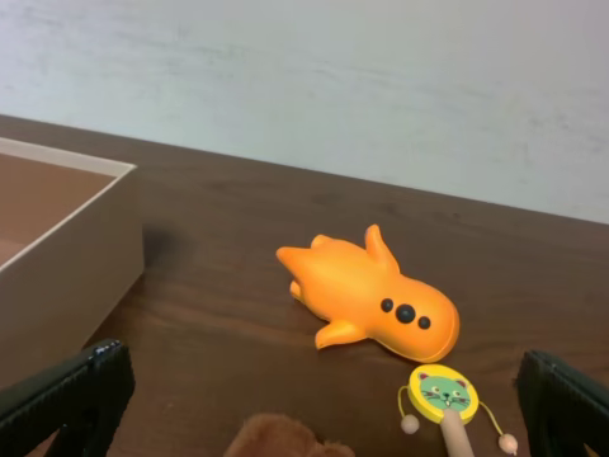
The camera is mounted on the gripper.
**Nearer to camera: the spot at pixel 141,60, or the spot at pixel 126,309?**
The spot at pixel 126,309

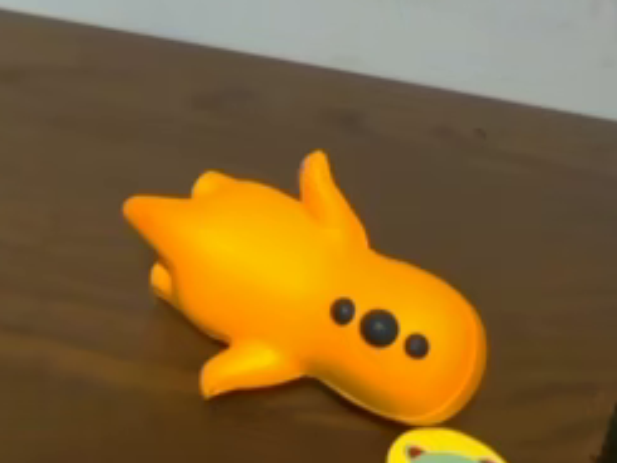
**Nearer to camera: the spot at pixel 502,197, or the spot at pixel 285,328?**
The spot at pixel 285,328

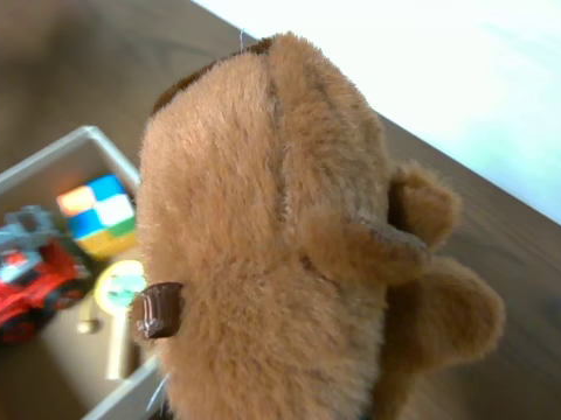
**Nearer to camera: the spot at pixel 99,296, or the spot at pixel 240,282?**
The spot at pixel 240,282

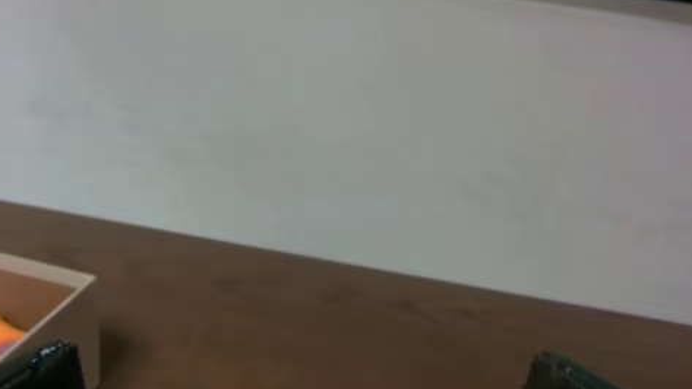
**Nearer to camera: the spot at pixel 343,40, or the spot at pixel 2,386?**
The spot at pixel 2,386

